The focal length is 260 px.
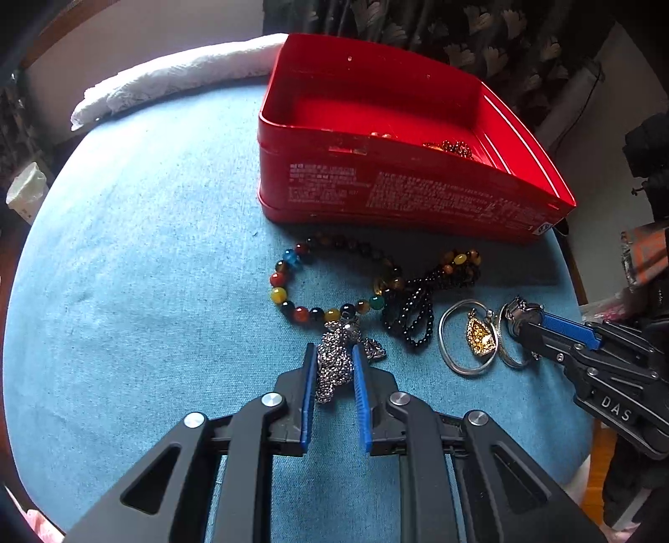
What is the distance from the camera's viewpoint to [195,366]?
11.0cm

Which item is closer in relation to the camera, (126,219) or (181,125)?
(126,219)

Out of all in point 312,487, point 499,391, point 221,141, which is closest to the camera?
point 312,487

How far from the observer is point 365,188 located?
12.7 centimetres

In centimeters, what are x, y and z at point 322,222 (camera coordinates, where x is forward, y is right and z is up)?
(15.0, -0.7, 3.7)

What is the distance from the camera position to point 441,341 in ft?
0.449

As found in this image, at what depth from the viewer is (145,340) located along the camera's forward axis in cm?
10.8

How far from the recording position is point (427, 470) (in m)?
0.045

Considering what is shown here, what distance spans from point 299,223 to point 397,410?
11.8cm

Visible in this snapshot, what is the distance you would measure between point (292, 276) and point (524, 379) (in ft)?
0.570

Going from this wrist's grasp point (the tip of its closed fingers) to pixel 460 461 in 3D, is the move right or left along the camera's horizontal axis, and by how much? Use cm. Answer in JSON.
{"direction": "right", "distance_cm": 3.7}

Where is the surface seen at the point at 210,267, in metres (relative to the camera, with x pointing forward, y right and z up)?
(0.132, -0.069, 0.009)

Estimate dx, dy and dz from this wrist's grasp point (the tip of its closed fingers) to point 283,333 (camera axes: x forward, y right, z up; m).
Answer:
(-0.005, -0.026, 0.010)

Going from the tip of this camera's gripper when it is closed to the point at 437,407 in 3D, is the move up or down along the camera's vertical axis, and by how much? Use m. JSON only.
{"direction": "down", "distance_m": 0.033}

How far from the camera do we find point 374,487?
10.0 cm

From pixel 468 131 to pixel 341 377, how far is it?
0.327 meters

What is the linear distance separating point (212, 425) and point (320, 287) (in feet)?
0.298

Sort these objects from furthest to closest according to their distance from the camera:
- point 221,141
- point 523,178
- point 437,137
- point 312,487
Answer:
point 437,137
point 523,178
point 221,141
point 312,487

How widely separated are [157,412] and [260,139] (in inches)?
5.62

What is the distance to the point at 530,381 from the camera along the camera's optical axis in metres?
0.137

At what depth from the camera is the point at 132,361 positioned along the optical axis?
0.334 feet

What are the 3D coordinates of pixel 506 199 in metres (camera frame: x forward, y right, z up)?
(0.133, 0.111, 0.055)

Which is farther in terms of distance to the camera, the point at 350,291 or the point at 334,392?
the point at 350,291

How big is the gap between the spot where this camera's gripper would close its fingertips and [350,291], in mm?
34

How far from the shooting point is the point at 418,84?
23.8 centimetres

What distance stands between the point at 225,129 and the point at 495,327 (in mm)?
262
